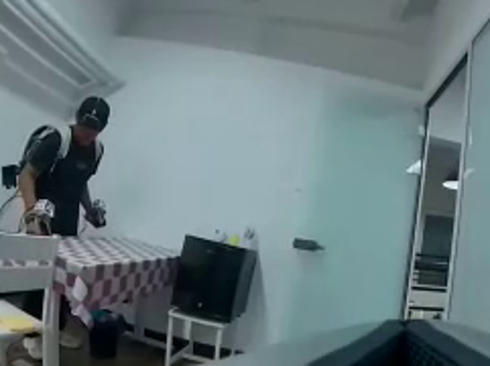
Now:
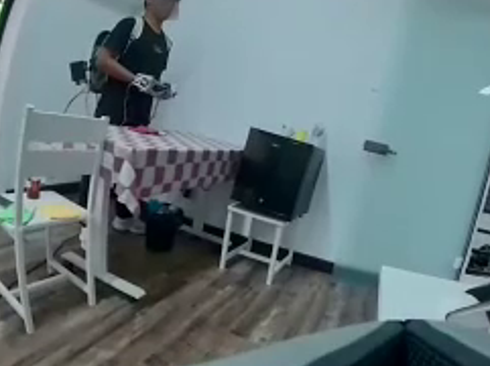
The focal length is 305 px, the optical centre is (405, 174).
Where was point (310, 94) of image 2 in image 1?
[239, 198]
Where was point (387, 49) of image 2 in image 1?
[308, 152]
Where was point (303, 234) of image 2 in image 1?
[243, 333]
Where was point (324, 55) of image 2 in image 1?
[251, 161]
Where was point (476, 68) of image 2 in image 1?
[389, 161]
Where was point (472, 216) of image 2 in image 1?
[401, 296]
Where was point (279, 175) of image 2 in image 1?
[216, 279]
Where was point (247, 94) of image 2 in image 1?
[177, 195]
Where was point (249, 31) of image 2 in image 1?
[180, 139]
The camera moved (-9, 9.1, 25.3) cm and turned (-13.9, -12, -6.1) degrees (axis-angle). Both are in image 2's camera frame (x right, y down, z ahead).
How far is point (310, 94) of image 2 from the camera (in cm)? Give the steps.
Same point in image 1: (239, 198)
Lens distortion: too large to triangulate
Depth by eye ≈ 213.1 cm
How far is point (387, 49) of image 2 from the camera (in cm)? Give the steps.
Same point in image 1: (308, 152)
Lens distortion: too large to triangulate
Depth by eye ≈ 213.0 cm
